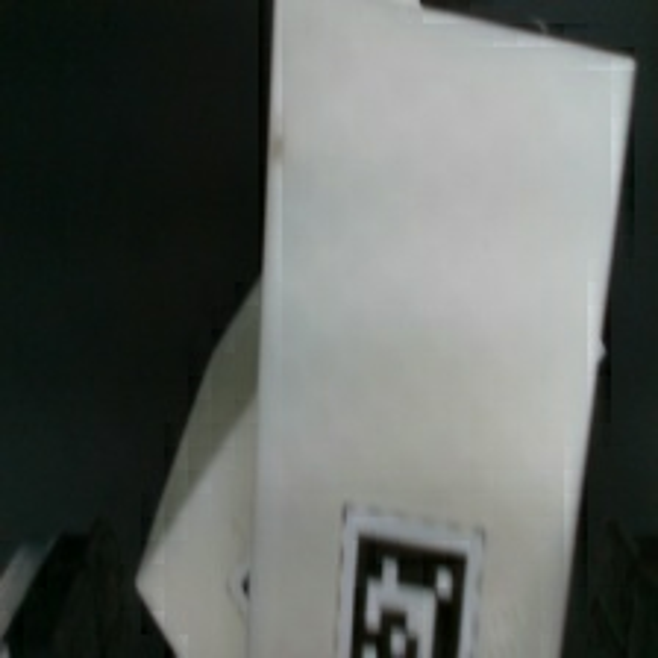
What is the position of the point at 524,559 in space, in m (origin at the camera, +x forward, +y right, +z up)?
(0.092, 0.037, -0.026)

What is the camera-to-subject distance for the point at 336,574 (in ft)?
0.297

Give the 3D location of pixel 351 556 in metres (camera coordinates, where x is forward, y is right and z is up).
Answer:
(0.090, 0.003, -0.026)

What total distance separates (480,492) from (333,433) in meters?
0.029

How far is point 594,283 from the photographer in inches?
3.40

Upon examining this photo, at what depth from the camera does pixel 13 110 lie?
19.5cm

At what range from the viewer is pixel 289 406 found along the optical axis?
0.087 meters

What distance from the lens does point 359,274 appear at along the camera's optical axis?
0.085 m

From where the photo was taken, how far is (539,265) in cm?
8.6

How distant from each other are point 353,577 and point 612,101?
0.068 m

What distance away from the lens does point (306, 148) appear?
0.269 ft

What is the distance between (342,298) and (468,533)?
0.036 meters

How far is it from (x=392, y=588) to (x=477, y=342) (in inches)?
1.25

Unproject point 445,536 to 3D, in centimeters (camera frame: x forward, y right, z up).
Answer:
(9.0, 2.2, -2.3)

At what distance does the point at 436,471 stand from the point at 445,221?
0.027 meters

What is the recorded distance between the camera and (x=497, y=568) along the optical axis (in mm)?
91

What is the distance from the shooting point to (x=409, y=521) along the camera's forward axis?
0.295 ft
